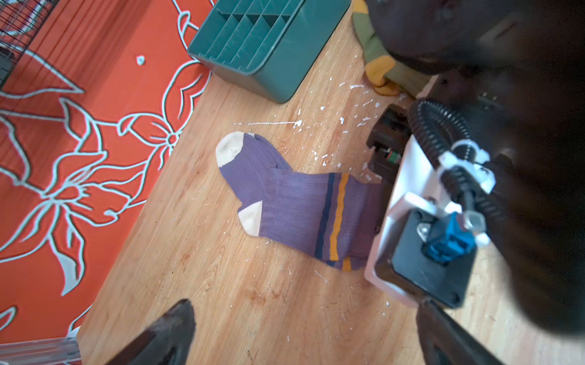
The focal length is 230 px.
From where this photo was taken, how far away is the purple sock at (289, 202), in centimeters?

31.2 centimeters

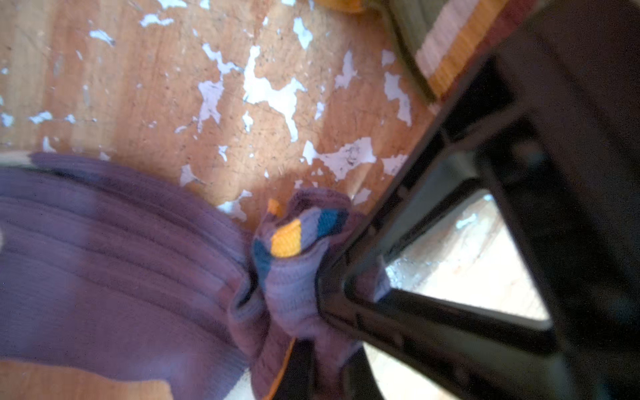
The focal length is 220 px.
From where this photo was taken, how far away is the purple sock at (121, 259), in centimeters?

10.5 centimeters

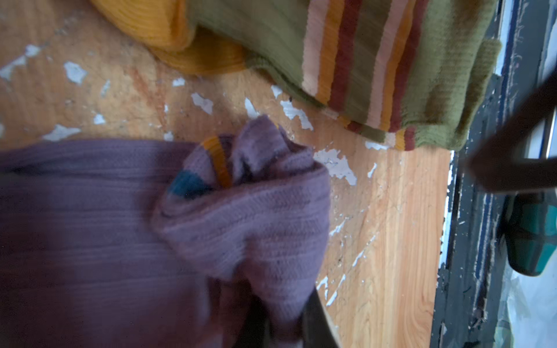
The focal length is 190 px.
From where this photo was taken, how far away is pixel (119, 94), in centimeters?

7.7 centimeters

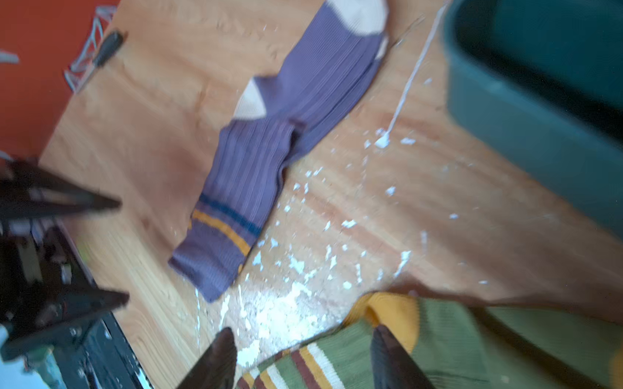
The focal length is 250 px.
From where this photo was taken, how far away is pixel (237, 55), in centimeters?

31.7 centimeters

